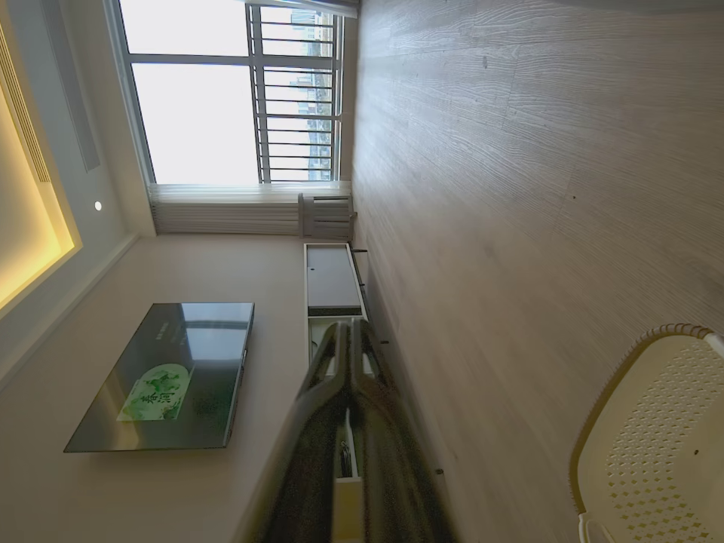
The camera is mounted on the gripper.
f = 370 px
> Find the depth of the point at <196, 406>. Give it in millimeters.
About 1930 millimeters.
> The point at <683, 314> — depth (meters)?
About 0.484 meters.
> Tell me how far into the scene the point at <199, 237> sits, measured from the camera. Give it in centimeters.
About 387.2 centimeters.
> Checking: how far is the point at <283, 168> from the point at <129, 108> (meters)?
About 1.577 meters.
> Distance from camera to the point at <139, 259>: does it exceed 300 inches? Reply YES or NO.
NO.
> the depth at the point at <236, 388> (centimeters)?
About 204.3 centimeters.
